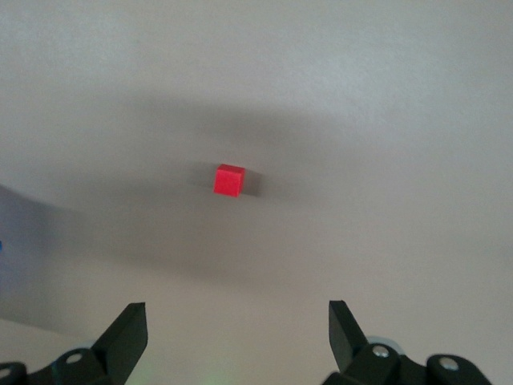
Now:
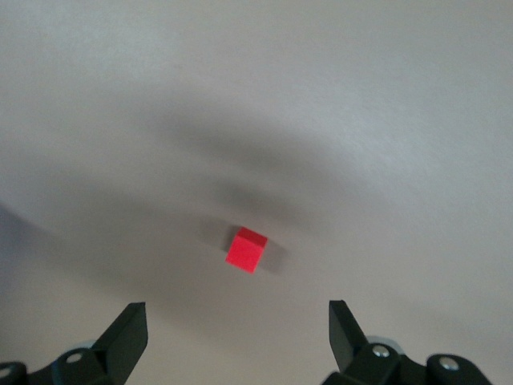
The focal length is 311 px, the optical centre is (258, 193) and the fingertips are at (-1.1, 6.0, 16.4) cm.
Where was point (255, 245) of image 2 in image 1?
[234, 173]
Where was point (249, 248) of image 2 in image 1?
[230, 176]
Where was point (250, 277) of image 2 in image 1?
[235, 201]
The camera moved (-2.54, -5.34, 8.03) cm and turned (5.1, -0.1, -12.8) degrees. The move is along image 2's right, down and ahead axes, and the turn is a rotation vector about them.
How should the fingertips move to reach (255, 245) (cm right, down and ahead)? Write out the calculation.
In image 1: (234, 173)
Lens distortion: small
With the camera's turn undone = (234, 173) rotated by (-5.1, 0.1, 12.8) degrees = (237, 196)
Disparity in y = 196 - 245 = -49 px
Pixels from centre = 196 - 193 = 3 px
Depth = (focal length * move down - pixels from centre * move ahead) / disparity = (311 * (-5.34) - 3 * 8.03) / (-49) = (-1660.74 - 24.09) / (-49) = -1684.83 / (-49) = 34.4 cm
Right of the camera = (x - centre x) * depth / focal length = (255 - 258) * 34.4 / 311 = -0.3 cm
Down from the camera = (y - centre y) * depth / focal length = (245 - 193) * 34.4 / 311 = 5.8 cm
Offset = (right, down, depth) - fingertips = (-0.3, 5.8, 34.4) - (-1.1, 6.0, 16.4) = (0.8, -0.2, 18.0) cm
Would the fingertips close on that exact spot? no
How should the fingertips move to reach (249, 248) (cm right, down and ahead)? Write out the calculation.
In image 1: (230, 176)
Lens distortion: small
With the camera's turn undone = (230, 176) rotated by (-5.1, 0.1, 12.8) degrees = (232, 198)
Disparity in y = 198 - 248 = -50 px
Pixels from centre = 198 - 193 = 5 px
Depth = (focal length * move down - pixels from centre * move ahead) / disparity = (311 * (-5.34) - 5 * 8.03) / (-50) = (-1660.74 - 40.15) / (-50) = -1700.89 / (-50) = 34.0 cm
Right of the camera = (x - centre x) * depth / focal length = (249 - 258) * 34.0 / 311 = -1.0 cm
Down from the camera = (y - centre y) * depth / focal length = (248 - 193) * 34.0 / 311 = 6.0 cm
Offset = (right, down, depth) - fingertips = (-1.0, 6.0, 34.0) - (-1.1, 6.0, 16.4) = (0.1, 0.0, 17.6) cm
Would the fingertips close on that exact spot? no
